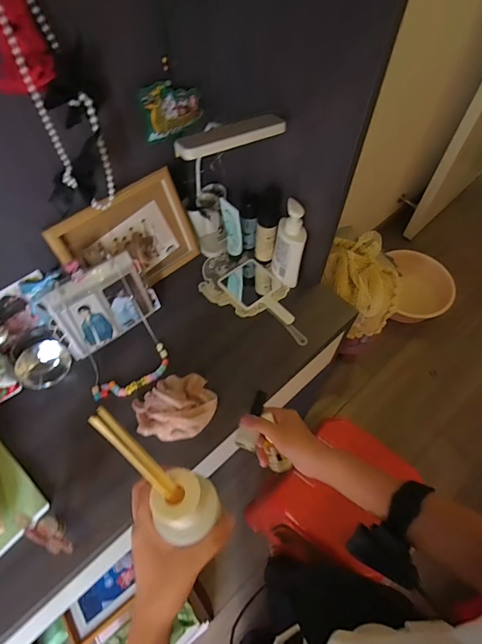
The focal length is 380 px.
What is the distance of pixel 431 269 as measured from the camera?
5.048ft

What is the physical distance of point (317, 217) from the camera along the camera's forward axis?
1.953 feet

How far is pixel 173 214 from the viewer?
2.222 feet

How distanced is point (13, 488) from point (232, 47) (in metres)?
0.664

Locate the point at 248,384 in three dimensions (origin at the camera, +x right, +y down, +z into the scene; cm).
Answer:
(1.4, 12.4, 74.8)

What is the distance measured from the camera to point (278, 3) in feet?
1.405

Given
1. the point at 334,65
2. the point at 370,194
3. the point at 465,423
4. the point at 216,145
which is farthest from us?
the point at 370,194

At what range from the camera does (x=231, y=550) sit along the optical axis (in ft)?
3.781

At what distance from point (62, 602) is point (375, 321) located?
1002 mm

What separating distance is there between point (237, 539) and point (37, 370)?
0.881 metres

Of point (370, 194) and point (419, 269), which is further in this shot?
point (370, 194)

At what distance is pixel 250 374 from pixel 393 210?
4.494ft

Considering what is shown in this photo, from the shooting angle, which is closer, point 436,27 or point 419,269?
point 436,27

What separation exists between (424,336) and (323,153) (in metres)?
1.196

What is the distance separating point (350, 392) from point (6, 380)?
1263mm

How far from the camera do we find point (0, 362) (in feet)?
1.845

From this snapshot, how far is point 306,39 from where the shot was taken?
0.434 m

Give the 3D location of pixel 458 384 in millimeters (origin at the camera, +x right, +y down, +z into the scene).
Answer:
(849, 245, 1476)

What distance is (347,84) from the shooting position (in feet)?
1.402

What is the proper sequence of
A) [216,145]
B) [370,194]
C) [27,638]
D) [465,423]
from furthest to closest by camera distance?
[370,194] > [465,423] > [27,638] > [216,145]

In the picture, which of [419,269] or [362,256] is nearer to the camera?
[362,256]

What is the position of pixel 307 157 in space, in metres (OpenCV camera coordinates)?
(0.095, -0.233, 0.535)

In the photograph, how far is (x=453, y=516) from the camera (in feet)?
1.219
